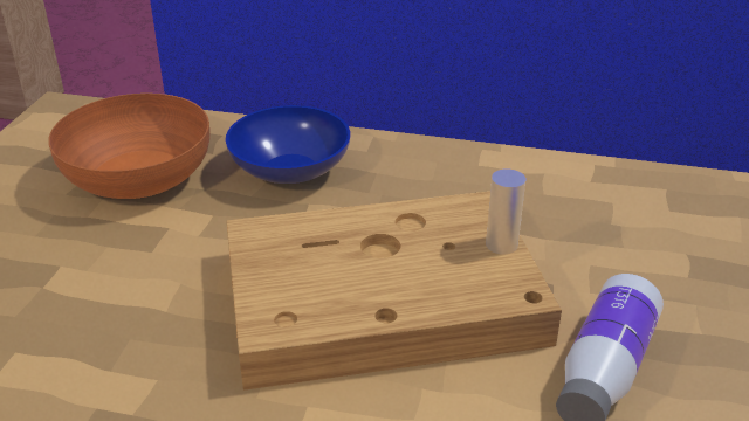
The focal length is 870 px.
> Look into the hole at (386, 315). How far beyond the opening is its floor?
0.8 cm
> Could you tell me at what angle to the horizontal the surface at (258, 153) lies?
36°
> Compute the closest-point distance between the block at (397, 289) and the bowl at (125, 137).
8.0 cm
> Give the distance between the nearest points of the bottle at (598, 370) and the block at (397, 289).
1.5 cm
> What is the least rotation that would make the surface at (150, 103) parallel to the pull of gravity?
6°
